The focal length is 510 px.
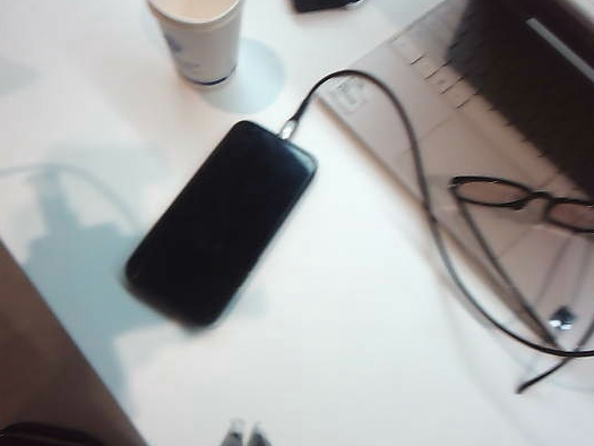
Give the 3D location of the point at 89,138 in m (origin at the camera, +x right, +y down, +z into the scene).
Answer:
(-0.171, -0.070, 0.427)

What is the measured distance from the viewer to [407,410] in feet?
1.212

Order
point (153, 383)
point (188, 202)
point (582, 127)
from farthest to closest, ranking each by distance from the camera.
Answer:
point (582, 127)
point (188, 202)
point (153, 383)

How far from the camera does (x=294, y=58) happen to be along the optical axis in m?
0.468

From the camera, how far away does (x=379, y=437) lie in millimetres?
362

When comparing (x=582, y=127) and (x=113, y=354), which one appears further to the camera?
(x=582, y=127)

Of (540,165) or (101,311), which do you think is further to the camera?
(540,165)

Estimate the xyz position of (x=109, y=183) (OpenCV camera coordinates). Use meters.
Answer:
(-0.151, -0.031, 0.414)

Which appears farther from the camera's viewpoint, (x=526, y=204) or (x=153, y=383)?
(x=526, y=204)

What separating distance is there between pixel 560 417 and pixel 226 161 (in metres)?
0.317

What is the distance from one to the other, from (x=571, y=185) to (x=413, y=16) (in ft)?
0.688

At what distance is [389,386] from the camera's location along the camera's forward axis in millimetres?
374

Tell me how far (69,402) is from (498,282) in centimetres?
94.7

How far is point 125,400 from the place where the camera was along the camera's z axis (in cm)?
35.8

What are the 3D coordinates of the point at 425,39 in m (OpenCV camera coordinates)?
(0.117, -0.167, 0.475)

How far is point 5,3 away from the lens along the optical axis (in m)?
0.469

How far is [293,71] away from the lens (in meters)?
0.463

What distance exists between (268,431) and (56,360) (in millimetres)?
872

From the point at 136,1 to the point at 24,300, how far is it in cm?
85.6

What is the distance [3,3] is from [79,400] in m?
0.823

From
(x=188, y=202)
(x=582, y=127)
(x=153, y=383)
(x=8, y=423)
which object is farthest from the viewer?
(x=8, y=423)

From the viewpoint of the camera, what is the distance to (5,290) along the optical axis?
1115 millimetres

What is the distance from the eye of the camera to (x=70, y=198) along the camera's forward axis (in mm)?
408
